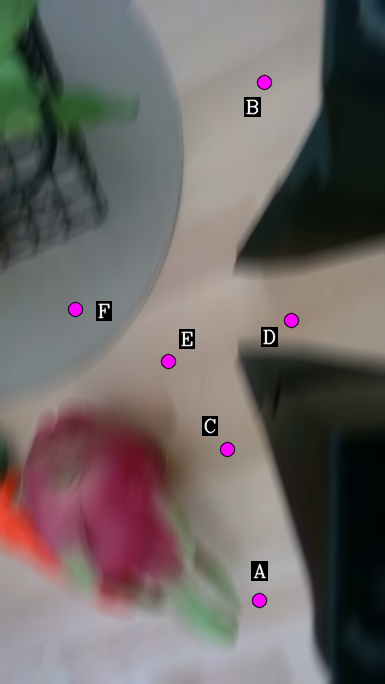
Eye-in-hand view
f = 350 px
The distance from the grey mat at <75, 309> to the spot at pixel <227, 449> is 6.3 inches.
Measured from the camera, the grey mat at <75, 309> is 10.7 inches away.
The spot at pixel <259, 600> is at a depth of 10.4 inches.
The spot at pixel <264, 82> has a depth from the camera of 9.6 inches.
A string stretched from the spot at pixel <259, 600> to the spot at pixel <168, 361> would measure 7.7 inches.
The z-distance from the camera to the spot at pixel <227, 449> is 10.3 inches.
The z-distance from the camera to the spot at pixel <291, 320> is 9.8 inches.
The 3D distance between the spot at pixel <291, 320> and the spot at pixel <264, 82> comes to 6.7 inches.
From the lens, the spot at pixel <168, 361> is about 10.4 inches away.
